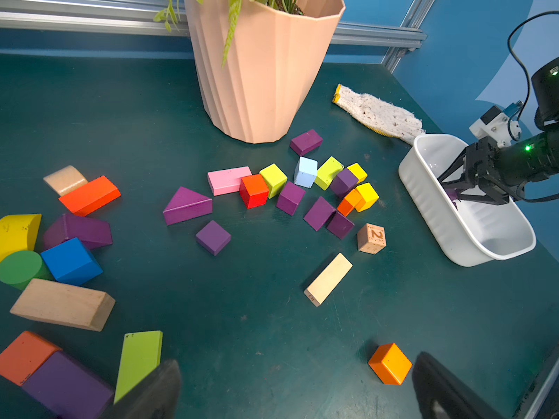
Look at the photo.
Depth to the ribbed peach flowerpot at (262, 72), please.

Estimated at 29.6 cm.

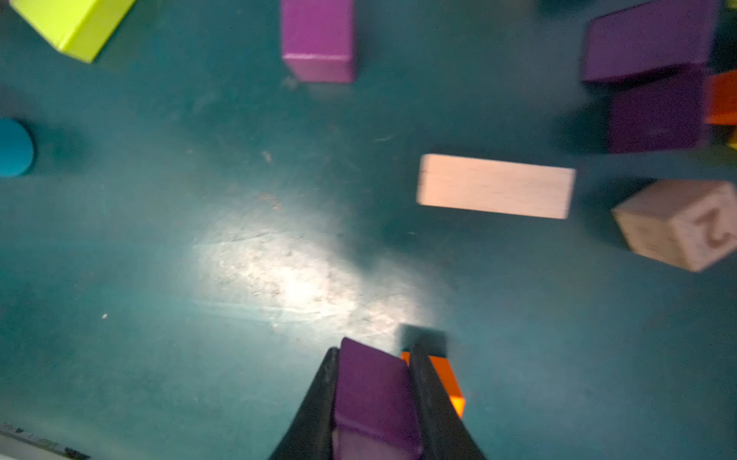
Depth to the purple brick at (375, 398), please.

Estimated at 7.4 cm.

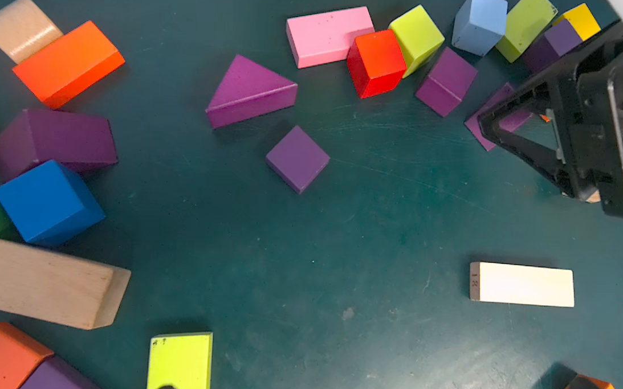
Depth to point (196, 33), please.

Estimated at 26.9 cm.

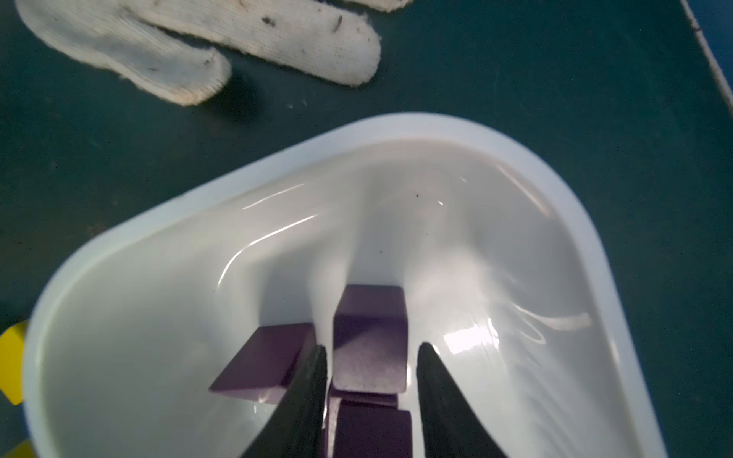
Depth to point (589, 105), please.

Estimated at 11.7 cm.

